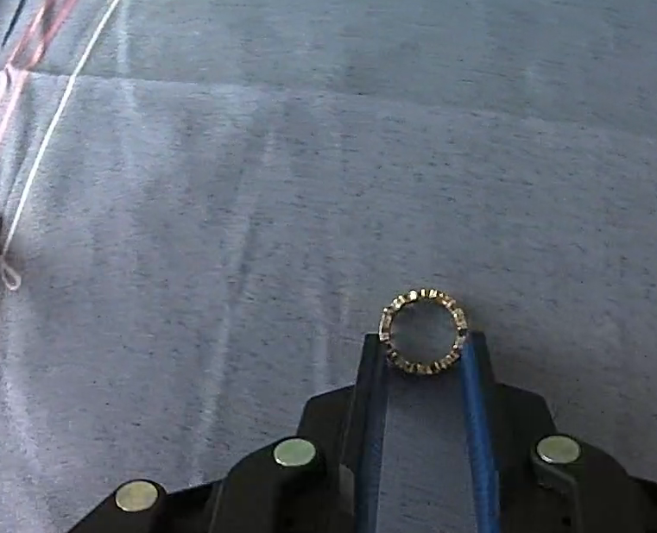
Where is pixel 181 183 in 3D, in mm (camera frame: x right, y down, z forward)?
(-46, -25, 158)

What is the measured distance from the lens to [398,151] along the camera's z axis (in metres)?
0.15

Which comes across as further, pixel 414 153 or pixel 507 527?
pixel 414 153

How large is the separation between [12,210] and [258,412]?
4.70 inches

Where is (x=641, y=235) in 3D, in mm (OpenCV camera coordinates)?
(84, -7, 126)

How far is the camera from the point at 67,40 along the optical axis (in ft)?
0.63

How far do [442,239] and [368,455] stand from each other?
0.227ft

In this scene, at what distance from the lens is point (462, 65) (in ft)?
0.50

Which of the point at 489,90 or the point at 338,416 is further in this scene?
the point at 489,90

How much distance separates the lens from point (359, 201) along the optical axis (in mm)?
146

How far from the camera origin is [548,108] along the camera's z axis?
143mm

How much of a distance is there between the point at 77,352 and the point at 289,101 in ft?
0.33

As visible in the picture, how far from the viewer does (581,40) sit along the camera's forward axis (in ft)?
0.48

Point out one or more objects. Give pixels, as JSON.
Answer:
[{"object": "studded silver ring", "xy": [424, 331]}]

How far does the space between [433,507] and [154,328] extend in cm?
8.9

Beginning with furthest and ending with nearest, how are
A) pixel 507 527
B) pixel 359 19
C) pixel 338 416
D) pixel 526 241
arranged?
pixel 359 19 > pixel 526 241 > pixel 338 416 > pixel 507 527

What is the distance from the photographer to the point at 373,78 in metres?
0.16

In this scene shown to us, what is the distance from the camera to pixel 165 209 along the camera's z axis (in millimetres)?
157
